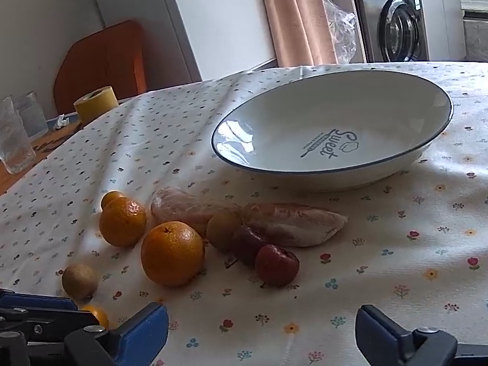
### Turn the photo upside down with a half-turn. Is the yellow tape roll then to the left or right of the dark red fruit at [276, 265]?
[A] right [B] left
A

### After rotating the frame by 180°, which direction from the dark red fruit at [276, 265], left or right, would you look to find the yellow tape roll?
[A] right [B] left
A

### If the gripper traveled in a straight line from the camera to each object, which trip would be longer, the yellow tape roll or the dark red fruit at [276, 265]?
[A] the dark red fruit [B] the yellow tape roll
B

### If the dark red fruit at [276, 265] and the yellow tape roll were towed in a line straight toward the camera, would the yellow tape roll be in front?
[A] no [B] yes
A

